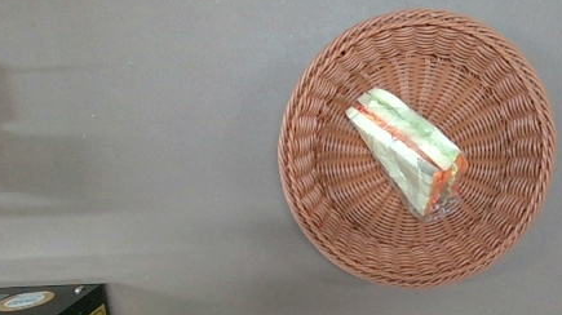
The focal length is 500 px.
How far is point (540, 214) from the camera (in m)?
0.59
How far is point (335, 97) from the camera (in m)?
0.56
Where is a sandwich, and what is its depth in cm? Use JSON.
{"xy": [408, 149], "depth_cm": 47.8}
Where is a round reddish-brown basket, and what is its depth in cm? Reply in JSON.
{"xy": [508, 136], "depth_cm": 56.5}
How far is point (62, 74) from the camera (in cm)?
57.4
